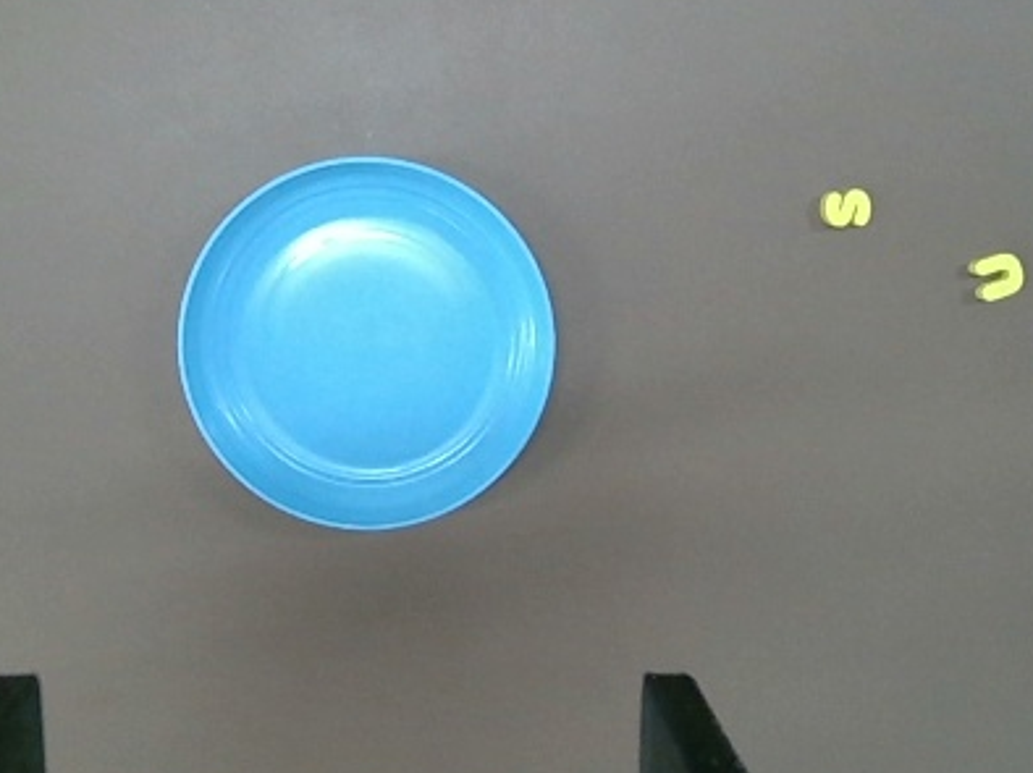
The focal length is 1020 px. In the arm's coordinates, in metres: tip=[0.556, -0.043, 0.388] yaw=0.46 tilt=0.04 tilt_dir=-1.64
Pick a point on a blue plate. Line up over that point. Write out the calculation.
Blue plate: at (368, 341)
Spot straight below the gripper: (405, 341)
Offset right in the image ≈ -0.020 m
Offset up in the image ≈ 0.000 m
Image right, in the arm's axes = (cos(yaw), sin(yaw)) = (cos(0.46), sin(0.46)) = (0.896, 0.444)
Image up, in the arm's axes = (-sin(yaw), cos(yaw)) = (-0.444, 0.896)
Move = offset right · image right + offset up · image up = -0.020 · (0.896, 0.444) + 0.000 · (-0.444, 0.896) = (-0.018, -0.009) m
Target = tip + move = (0.556, -0.043) + (-0.018, -0.009) = (0.538, -0.052) m
Distance to move = √((-0.018)² + (-0.009)²) = 0.02012 m
Lined up before the move (within 0.02 m)? 0.02012 ≥ 0.02, so no
